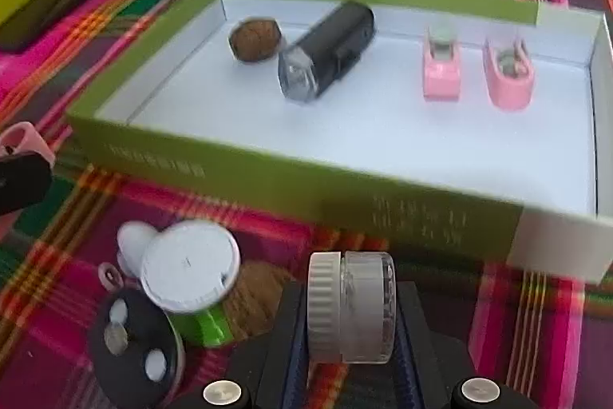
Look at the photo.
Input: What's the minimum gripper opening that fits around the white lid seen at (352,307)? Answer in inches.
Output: 0.8 inches
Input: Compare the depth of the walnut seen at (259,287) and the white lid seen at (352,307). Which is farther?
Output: the walnut
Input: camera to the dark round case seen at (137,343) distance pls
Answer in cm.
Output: 14.5 centimeters
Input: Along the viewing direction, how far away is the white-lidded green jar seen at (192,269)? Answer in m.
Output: 0.149 meters
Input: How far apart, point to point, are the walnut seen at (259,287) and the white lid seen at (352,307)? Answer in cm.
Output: 4.6 centimeters
